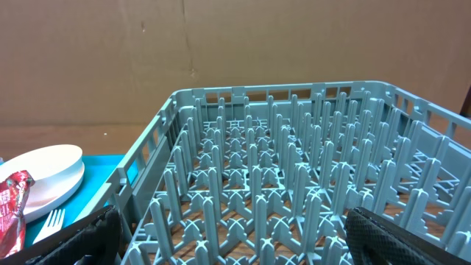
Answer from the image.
The TCP, moving up or down in the tool frame to center on the fork, needs to go 7 in down.
Depth-wise, along the approach, the fork lies in front of the fingers by 7 in.
To center on the fork, the arm must translate left.
